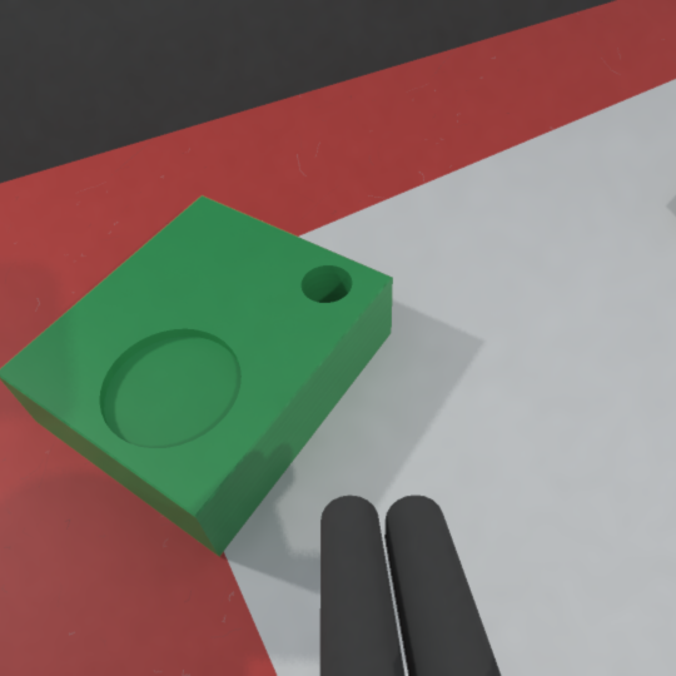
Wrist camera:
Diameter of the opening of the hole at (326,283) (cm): 1.6
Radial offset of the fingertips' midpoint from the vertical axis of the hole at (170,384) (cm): 7.9
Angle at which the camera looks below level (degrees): 52
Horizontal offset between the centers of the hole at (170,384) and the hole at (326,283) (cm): 5.7
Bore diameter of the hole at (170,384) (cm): 4.1
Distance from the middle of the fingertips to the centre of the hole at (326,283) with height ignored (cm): 9.3
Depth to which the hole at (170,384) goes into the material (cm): 0.4
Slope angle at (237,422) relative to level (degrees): 0
